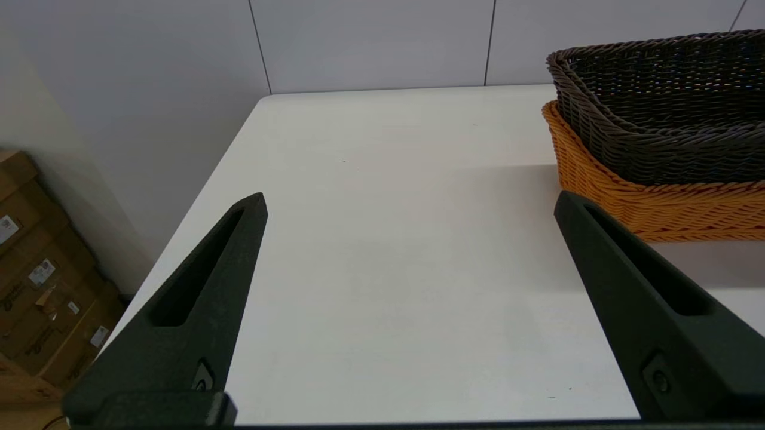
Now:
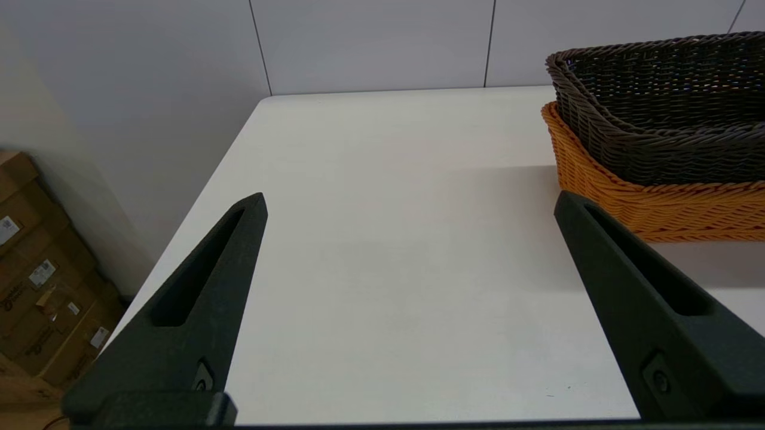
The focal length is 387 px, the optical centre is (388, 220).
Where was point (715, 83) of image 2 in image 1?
[716, 82]
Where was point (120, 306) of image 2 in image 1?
[120, 305]
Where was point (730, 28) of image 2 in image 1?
[732, 27]
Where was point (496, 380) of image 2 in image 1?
[496, 380]
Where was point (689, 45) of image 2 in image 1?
[691, 43]
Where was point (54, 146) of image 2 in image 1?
[53, 145]
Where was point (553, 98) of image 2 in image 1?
[554, 97]
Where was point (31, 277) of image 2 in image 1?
[30, 276]
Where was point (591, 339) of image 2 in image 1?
[592, 339]
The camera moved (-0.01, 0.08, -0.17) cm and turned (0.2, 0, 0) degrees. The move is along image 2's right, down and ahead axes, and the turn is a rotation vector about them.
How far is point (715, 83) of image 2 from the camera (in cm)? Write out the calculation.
Same point in image 1: (716, 82)
Lens distortion: small
Without the rotation = (716, 82) rotated by (-0.2, 0, 0) degrees = (716, 84)
Disparity in x = 716 - 715 = 1 px, too small to triangulate
Depth by eye ≈ 45.6 cm
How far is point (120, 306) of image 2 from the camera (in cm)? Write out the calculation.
Same point in image 1: (120, 305)
Lens distortion: small
Without the rotation = (120, 305) rotated by (-0.2, 0, 0) degrees = (120, 306)
Disparity in x = 120 - 120 = 0 px, too small to triangulate
Depth by eye ≈ 104.9 cm
